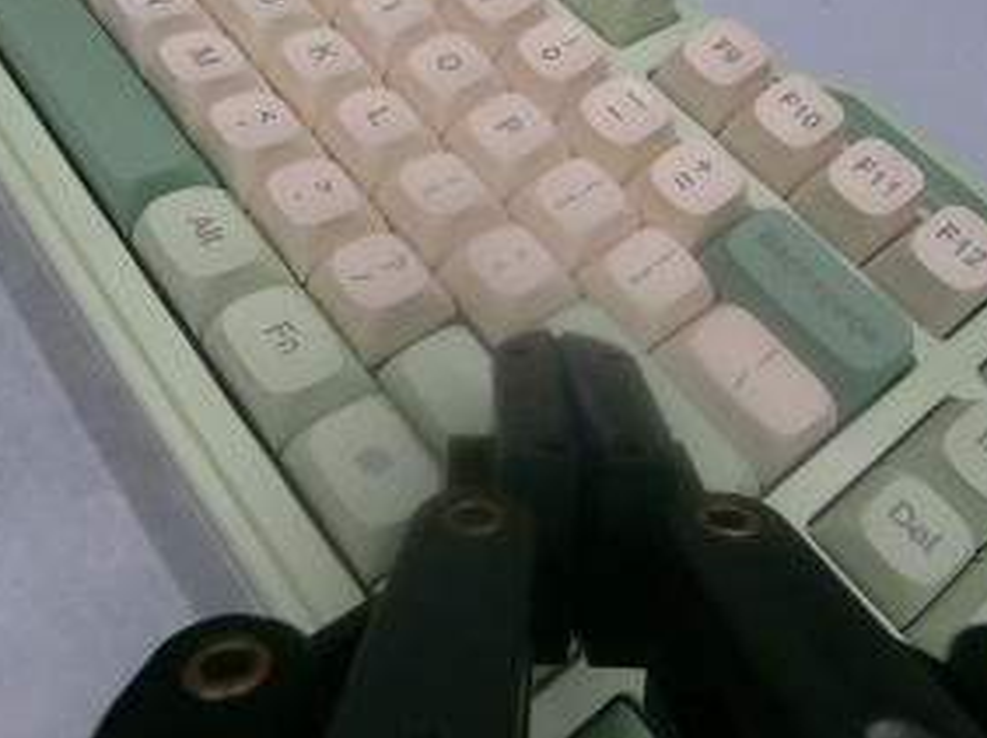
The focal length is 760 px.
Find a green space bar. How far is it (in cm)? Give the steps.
Location: (131, 152)
Endpoints: (32, 102), (113, 46)
Size in pixels = √((113 - 32)² + (102 - 46)²) = 98 px
Physical size ≈ 1.7 cm
Distance = focal length × physical size / size in pixels = 760 × 1.7 / 98 = 13.2 cm
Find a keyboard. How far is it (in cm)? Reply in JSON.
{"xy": [351, 162], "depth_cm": 13.3}
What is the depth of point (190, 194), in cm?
12.1
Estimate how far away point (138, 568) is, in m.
0.119
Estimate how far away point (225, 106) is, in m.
0.131
